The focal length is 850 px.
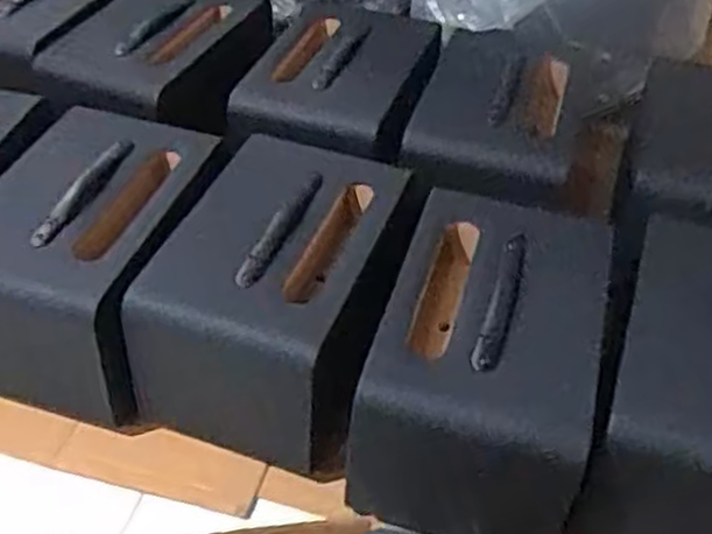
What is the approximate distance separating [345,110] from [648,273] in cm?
59.2

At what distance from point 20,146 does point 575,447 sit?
2.986 ft

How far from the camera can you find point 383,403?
100.8cm

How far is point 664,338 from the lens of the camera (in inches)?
40.99

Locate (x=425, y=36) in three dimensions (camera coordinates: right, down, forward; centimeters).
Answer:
(13.0, -43.1, 159.7)

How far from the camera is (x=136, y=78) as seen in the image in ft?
4.921

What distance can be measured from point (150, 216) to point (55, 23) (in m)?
0.643

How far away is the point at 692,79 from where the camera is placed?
4.995ft

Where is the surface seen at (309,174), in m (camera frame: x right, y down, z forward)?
(-0.070, -0.138, 1.265)

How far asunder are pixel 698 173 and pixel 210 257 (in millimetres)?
749

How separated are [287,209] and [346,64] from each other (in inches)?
18.68

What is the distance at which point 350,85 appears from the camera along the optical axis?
5.012 ft

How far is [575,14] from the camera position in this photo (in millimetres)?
1545

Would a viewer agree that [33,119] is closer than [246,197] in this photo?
No

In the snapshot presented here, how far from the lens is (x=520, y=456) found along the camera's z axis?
975 mm

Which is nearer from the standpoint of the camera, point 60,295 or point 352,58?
point 60,295

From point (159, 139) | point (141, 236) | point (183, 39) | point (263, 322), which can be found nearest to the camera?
point (263, 322)

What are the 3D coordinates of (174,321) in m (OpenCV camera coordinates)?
(-0.229, 0.068, 1.061)

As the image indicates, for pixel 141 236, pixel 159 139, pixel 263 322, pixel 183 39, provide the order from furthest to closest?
pixel 183 39 > pixel 159 139 > pixel 141 236 > pixel 263 322

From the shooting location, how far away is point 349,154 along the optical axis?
1.332 metres

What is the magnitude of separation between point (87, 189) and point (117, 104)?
0.245 metres

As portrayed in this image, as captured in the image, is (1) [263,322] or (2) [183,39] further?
(2) [183,39]

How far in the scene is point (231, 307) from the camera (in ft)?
3.465
